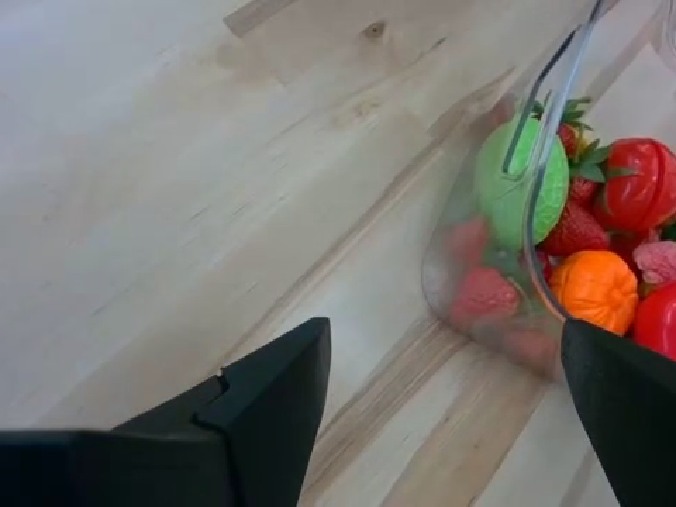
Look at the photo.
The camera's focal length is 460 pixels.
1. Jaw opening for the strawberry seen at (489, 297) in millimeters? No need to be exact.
33 mm
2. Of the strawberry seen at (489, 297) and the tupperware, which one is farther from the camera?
the tupperware
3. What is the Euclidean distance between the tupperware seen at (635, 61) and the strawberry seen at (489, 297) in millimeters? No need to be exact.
248 mm
